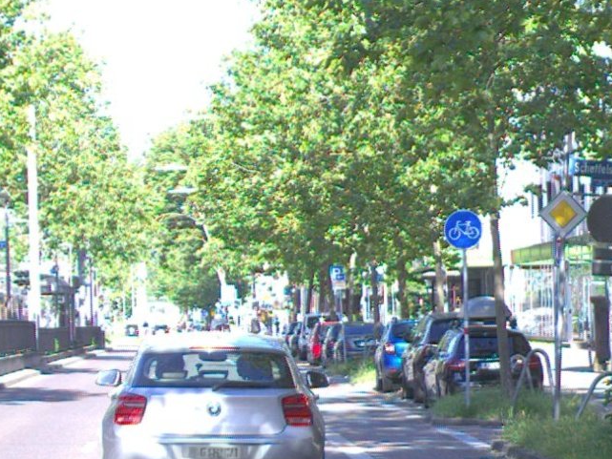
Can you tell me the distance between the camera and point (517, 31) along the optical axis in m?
27.9

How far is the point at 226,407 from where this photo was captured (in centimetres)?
2480

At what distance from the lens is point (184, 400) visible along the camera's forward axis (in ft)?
82.1

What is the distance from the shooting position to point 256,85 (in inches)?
2951

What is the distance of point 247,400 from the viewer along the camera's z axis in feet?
81.2

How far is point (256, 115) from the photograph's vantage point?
7519 centimetres

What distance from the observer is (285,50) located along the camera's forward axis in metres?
75.2
